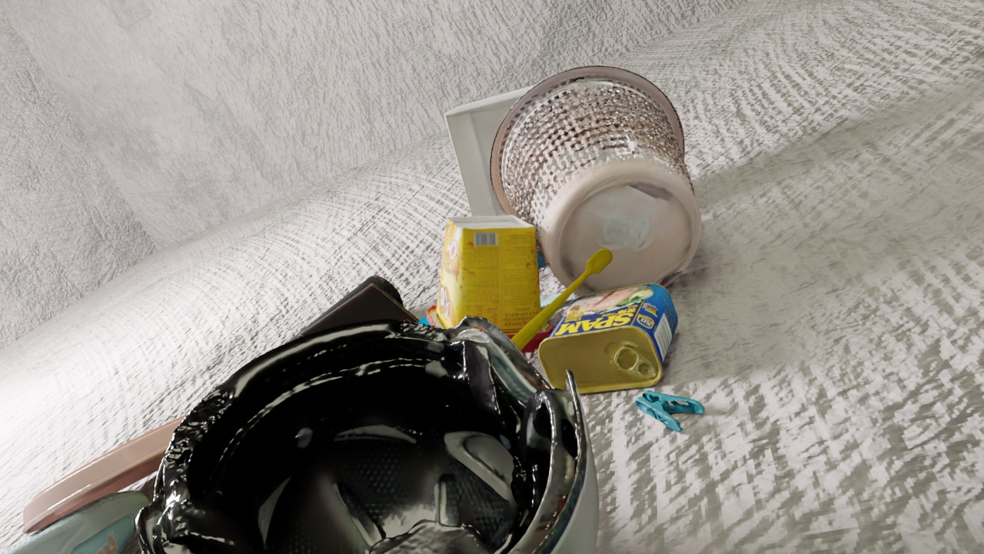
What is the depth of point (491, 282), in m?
0.651
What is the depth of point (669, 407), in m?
0.513
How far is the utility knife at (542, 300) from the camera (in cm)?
81.5
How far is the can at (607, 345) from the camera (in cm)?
60.4
